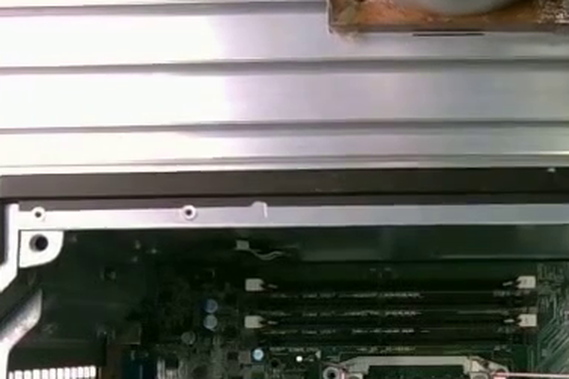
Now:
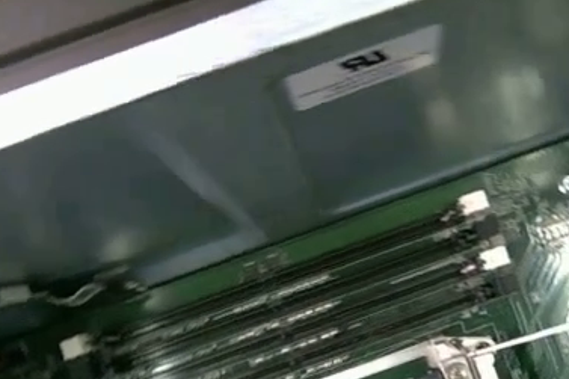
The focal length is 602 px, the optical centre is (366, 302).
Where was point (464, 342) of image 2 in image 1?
[490, 364]
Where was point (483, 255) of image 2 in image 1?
[521, 316]
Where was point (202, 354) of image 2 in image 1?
[324, 315]
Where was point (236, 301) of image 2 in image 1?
[356, 289]
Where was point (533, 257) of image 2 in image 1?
[551, 327]
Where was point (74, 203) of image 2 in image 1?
hidden
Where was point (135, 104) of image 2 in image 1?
[416, 224]
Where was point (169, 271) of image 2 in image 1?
[322, 256]
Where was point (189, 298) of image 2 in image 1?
[327, 277]
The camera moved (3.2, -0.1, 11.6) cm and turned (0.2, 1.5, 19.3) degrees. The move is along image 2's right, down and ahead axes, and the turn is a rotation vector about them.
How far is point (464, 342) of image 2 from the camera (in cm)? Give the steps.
Match in image 1: (490, 364)
Lens distortion: small
Corrected for the turn = (490, 364) rotated by (-0.2, -1.5, -19.3) degrees = (488, 324)
Parallax in x = 488 - 464 = 24 px
Pixels from centre = 488 - 366 = 122 px
Depth = (focal length * move right - pixels from centre * move ahead) / parallax = (602 * 3.2 - 122 * 11.6) / 24 = (1926.4 - 1415.2) / 24 = 511.2 / 24 = 21.3 cm
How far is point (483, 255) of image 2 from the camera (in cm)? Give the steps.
Match in image 1: (521, 316)
Lens distortion: small
Corrected for the turn = (521, 316) rotated by (-0.2, -1.5, -19.3) degrees = (501, 269)
Parallax in x = 501 - 483 = 18 px
Pixels from centre = 501 - 366 = 135 px
Depth = (focal length * move right - pixels from centre * move ahead) / parallax = (602 * 3.2 - 135 * 11.6) / 18 = (1926.4 - 1566) / 18 = 360.4 / 18 = 20.0 cm
